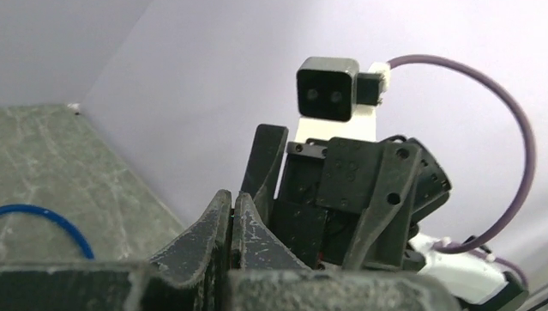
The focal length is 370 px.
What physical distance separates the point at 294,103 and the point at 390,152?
0.584 metres

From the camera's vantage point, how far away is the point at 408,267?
1.177 feet

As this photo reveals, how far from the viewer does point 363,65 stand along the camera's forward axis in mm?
774

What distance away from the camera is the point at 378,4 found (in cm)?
75.1

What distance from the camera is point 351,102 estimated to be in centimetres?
27.0

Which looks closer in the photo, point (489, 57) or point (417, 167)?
point (417, 167)

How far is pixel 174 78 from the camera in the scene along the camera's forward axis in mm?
857

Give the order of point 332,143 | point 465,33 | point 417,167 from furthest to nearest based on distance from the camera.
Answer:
point 465,33
point 332,143
point 417,167

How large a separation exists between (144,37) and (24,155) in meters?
0.380

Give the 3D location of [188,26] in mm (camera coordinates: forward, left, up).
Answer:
(828, 195, 293)

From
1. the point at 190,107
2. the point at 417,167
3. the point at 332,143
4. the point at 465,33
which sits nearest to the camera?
the point at 417,167

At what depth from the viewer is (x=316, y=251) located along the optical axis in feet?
0.795

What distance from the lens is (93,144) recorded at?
82.6cm

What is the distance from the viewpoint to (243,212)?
0.113 m

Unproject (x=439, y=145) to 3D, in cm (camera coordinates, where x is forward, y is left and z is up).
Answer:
(79.5, -34.5, 2.1)

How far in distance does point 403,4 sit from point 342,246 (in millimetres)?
645

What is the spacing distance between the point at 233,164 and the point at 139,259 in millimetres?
300

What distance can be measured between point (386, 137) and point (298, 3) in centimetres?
33.9

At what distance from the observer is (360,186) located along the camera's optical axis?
0.246 m

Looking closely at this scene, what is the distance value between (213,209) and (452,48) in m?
0.766

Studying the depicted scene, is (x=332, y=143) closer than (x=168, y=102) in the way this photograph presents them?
Yes

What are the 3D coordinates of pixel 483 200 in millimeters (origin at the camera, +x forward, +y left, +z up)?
(801, -438, -94)

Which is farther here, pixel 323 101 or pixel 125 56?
pixel 125 56
